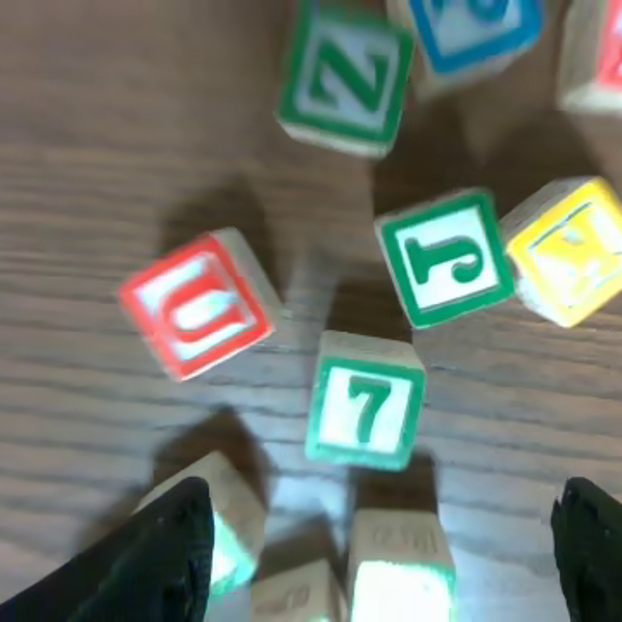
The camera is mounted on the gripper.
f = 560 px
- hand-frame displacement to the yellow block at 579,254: 5.5 centimeters right, 1.9 centimeters up and 7.3 centimeters forward
